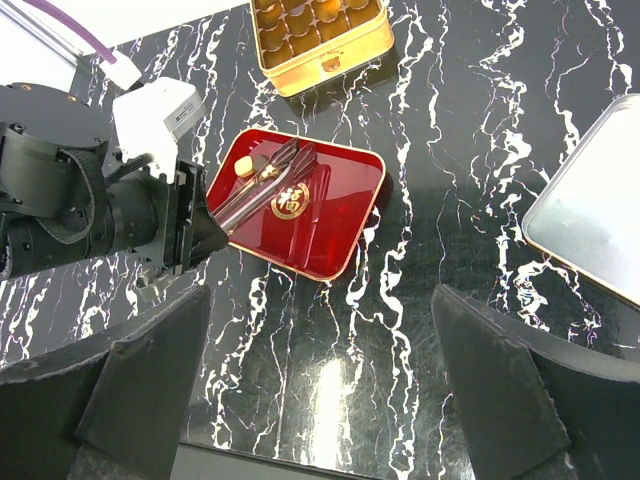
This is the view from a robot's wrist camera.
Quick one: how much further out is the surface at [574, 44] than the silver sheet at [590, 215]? 6.2 cm
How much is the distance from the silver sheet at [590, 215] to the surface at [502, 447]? 36.4 cm
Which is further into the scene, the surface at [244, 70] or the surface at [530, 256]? The surface at [244, 70]
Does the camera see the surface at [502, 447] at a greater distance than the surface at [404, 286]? No
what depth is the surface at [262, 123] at 58.2 cm
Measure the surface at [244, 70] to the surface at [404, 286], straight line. 44.5 cm
